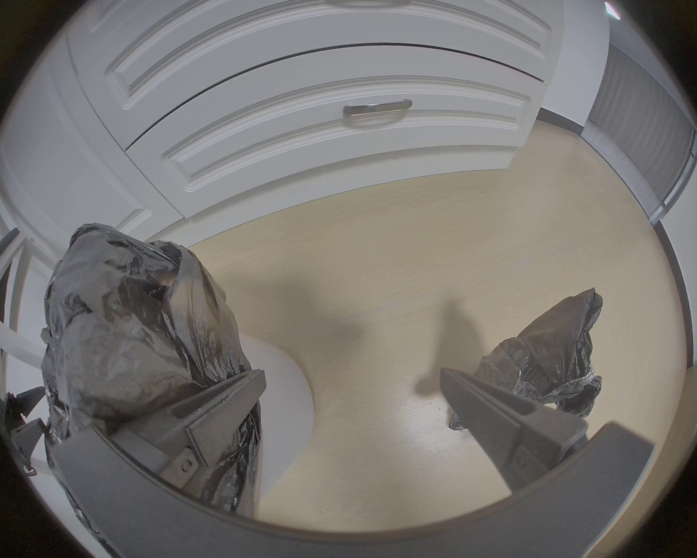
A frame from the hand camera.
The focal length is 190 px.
So is point (363,391) further from the camera than 10 centimeters, would you say? (yes/no) Yes.
what is distance of point (426,391) to the camera 21.5 centimeters.
Say how far point (426,391) is from point (395,438). 7.4 centimeters.
Assess if point (334,420) is at a larger distance from the camera than point (473,161). (yes/no) No.
I'd like the distance from the camera to point (372,205). 35.6 centimeters.
